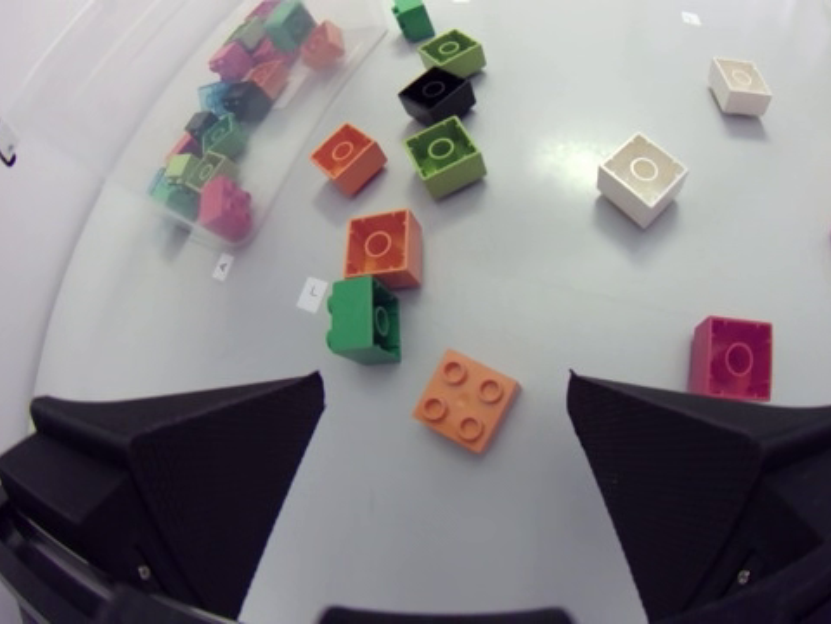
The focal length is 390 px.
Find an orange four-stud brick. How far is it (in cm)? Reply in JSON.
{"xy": [464, 403], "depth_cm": 14.5}
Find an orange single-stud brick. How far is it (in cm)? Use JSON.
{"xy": [386, 247], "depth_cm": 18.7}
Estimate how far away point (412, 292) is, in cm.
18.9
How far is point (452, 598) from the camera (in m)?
0.131
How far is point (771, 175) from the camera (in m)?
0.156
